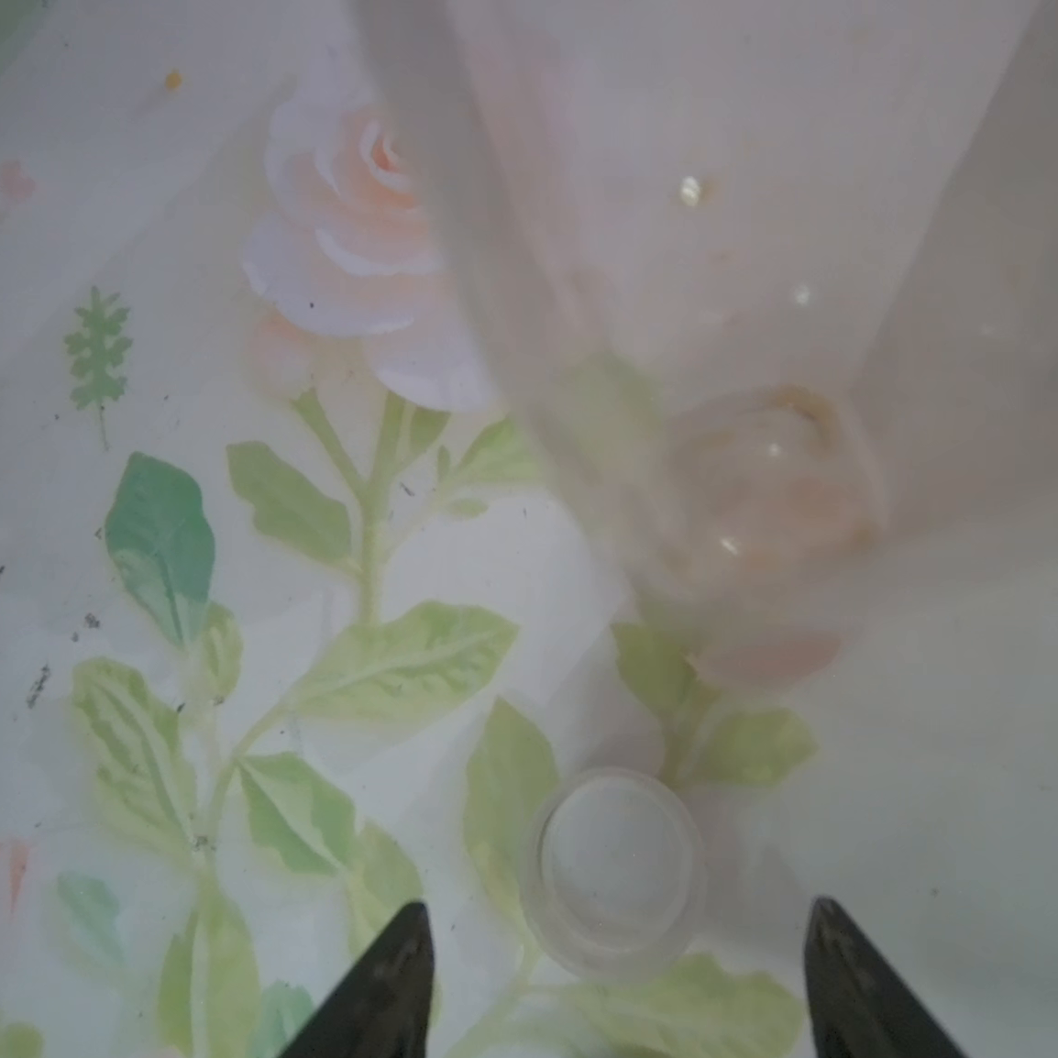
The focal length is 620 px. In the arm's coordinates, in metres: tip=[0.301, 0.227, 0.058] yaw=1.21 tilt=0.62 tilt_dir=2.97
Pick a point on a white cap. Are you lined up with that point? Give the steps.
White cap: pixel (617, 871)
Going straight down, the gripper lands at: (649, 840)
Error right in the image ≈ -0.007 m
Error up in the image ≈ -0.007 m
Image right, in the arm's axes = (cos(yaw), sin(yaw)) = (cos(1.21), sin(1.21)) = (0.353, 0.936)
Image up, in the arm's axes = (-sin(yaw), cos(yaw)) = (-0.936, 0.353)
Move = error right × image right + error up × image up = -0.007 × (0.353, 0.936) + (-0.007) × (-0.936, 0.353) = (0.004, -0.009) m
Target = tip + move = (0.301, 0.227) + (0.004, -0.009) = (0.305, 0.218) m
Distance to move = √(0.004² + (-0.009)²) = 0.010 m
Lined up (within 0.02 m)? 0.010 < 0.02, so yes
